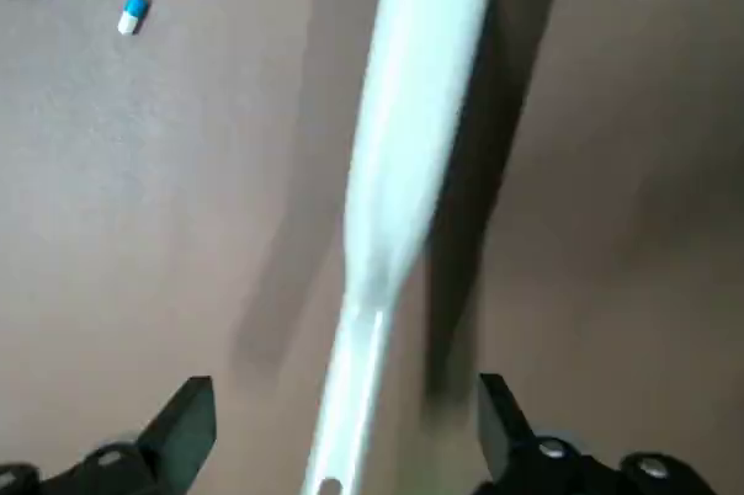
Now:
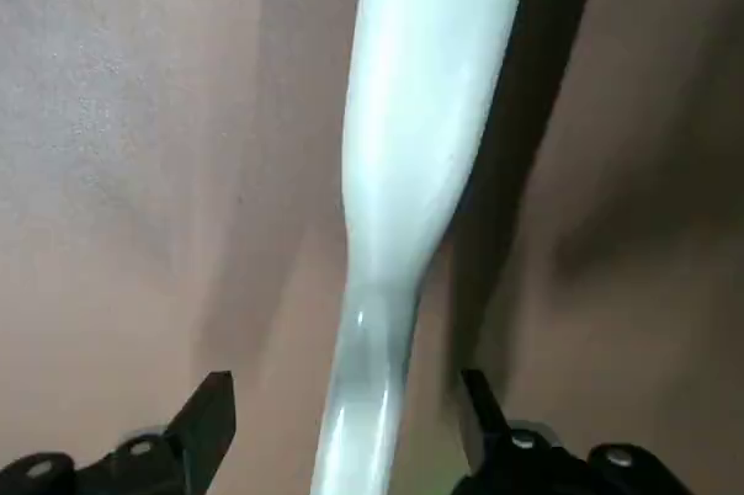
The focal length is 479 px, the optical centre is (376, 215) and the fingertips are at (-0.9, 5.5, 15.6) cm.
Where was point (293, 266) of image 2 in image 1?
[310, 289]
